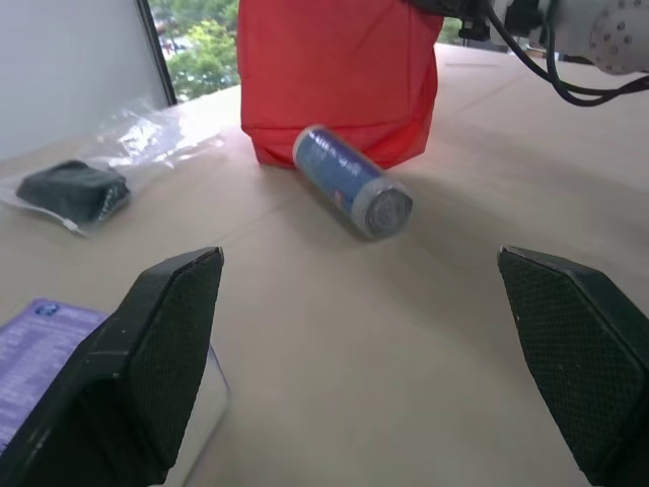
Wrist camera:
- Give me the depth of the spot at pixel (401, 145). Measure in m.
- approx. 0.43 m
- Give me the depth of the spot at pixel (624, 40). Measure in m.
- approx. 0.28 m
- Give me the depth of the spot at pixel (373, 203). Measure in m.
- approx. 0.33 m
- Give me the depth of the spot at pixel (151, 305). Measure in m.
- approx. 0.07 m
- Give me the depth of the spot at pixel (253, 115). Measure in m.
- approx. 0.44 m
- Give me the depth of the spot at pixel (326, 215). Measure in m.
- approx. 0.39 m
